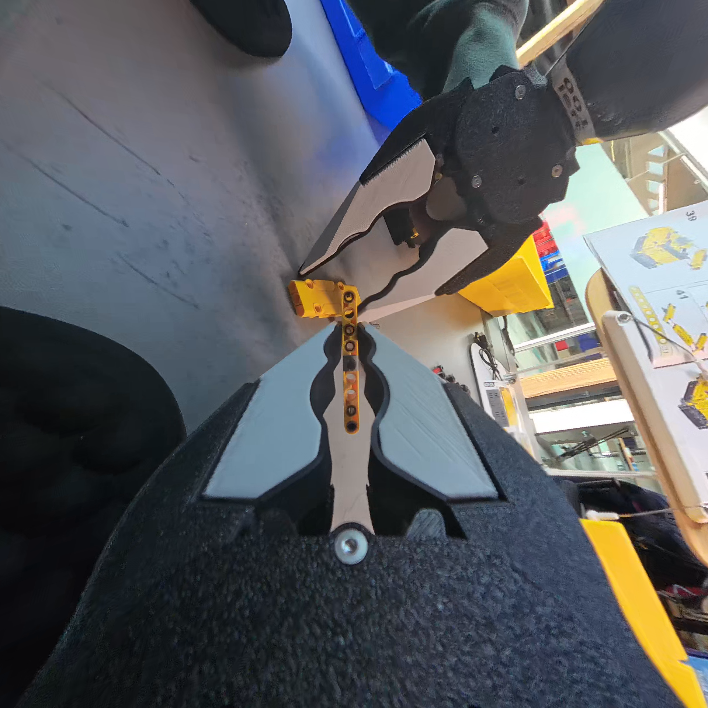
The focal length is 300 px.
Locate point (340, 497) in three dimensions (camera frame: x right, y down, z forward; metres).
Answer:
(-0.007, 0.080, 0.164)

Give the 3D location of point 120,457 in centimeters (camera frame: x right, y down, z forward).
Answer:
(-6.6, 2.9, 8.3)

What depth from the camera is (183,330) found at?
0.418 feet

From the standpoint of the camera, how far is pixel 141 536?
5.6cm

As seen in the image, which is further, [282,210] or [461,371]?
[461,371]

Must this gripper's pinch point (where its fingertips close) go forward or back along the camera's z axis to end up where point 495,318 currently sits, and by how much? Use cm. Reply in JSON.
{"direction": "forward", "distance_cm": 47.9}

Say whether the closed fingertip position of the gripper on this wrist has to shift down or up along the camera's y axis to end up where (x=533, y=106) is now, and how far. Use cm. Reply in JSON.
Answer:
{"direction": "up", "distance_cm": 11.2}

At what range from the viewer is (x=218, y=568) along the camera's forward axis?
0.049m

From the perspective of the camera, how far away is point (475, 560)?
50 millimetres

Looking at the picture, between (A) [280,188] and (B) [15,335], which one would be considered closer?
(B) [15,335]

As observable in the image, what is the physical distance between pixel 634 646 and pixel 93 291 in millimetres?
163

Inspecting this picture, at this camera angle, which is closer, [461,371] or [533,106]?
[533,106]

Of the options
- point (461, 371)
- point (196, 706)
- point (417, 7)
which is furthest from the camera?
point (461, 371)

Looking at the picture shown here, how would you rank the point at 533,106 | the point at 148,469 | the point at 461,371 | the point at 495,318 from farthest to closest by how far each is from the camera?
the point at 495,318 > the point at 461,371 > the point at 533,106 > the point at 148,469

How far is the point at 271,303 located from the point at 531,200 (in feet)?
0.514

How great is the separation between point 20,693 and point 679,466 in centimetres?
43.9

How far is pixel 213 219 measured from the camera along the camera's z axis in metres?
0.156

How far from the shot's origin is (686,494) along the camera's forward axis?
27.9 cm

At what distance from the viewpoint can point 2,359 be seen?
2.83 inches

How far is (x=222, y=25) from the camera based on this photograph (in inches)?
8.05

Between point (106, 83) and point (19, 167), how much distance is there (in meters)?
0.067

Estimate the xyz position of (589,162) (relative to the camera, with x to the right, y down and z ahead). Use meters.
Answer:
(3.514, -2.859, 4.433)

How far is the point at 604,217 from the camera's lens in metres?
4.001

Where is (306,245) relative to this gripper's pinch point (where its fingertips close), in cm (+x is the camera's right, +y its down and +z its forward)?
(-3.3, -6.3, 5.8)

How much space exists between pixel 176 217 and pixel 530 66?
0.628 feet

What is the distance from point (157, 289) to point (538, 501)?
14.8cm

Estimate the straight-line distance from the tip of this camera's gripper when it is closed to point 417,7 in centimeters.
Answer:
22.6
